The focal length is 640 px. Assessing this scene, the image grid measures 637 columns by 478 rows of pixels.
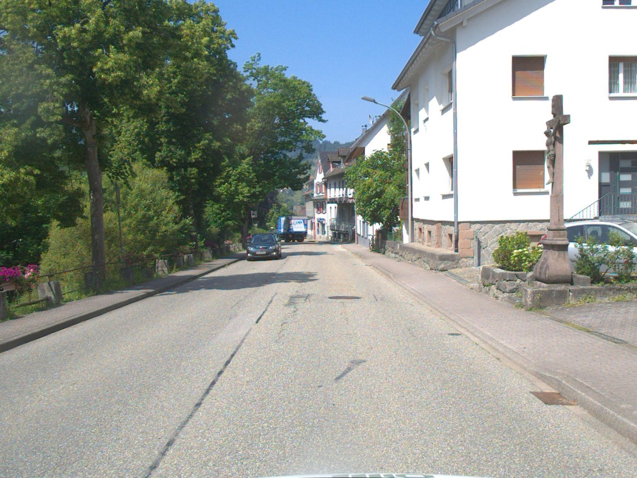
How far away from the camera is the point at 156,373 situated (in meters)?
7.40

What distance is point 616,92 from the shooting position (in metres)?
21.3

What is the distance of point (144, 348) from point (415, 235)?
22.9 meters

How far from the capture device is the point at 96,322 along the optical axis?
40.6ft

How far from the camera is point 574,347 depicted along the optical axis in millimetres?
8245

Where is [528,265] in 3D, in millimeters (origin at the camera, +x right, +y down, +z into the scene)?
(4435, 540, 13411)

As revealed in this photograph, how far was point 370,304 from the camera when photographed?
14.0 m

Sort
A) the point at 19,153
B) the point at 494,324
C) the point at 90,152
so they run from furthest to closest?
the point at 90,152 → the point at 19,153 → the point at 494,324

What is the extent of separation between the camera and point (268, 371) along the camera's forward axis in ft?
23.9

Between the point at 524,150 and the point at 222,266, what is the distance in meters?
15.5

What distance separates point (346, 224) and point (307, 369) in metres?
64.5

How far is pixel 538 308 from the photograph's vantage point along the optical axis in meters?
11.9

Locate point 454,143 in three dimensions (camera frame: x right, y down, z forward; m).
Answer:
(4.59, -3.09, 21.49)

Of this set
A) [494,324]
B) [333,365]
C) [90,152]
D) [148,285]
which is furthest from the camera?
[148,285]

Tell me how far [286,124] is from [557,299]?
55.8m

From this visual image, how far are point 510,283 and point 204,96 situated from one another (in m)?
25.3

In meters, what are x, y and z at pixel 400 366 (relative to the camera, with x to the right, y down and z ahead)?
(0.96, 1.42, 7.51)

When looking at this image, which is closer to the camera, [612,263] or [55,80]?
[612,263]

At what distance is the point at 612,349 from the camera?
8.01 metres

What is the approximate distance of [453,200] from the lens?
22.0 metres

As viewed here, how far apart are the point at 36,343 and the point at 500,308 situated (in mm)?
8175

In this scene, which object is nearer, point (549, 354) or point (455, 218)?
point (549, 354)

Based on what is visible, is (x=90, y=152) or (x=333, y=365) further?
(x=90, y=152)
